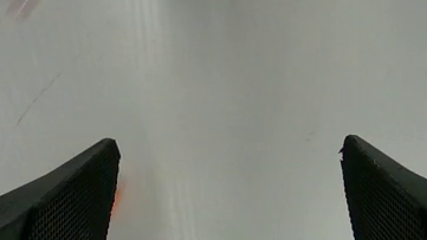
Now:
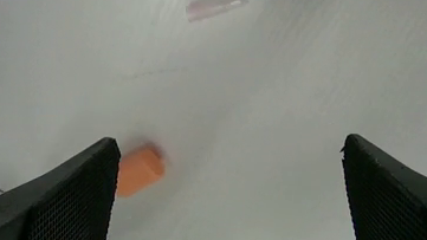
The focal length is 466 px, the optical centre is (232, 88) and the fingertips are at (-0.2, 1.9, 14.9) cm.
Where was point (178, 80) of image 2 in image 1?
[63, 90]
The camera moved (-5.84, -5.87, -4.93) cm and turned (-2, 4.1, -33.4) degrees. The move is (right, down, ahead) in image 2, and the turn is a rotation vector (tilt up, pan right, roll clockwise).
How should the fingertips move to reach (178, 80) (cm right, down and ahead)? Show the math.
Same point in image 1: (63, 90)
Lens distortion: small
Corrected for the turn = (63, 90) rotated by (2, -4.1, 33.4) degrees = (58, -32)
Shift in x = 58 - 178 = -120 px
Pixels from centre = 58 - 232 = -174 px
Depth = (focal length * move right - pixels from centre * move ahead) / shift = (466 * (-5.84) - (-174) * (-4.93)) / (-120) = (-2721.44 - 857.82) / (-120) = -3579.26 / (-120) = 29.8 cm
Right of the camera = (x - centre x) * depth / focal length = (178 - 232) * 29.8 / 466 = -3.5 cm
Down from the camera = (y - centre y) * depth / focal length = (80 - 88) * 29.8 / 466 = -0.5 cm
From the fingertips = (right, down, depth) - fingertips = (-3.5, -0.5, 29.8) - (-0.2, 1.9, 14.9) = (-3.3, -2.4, 14.9) cm
Is that point where the fingertips would close? no
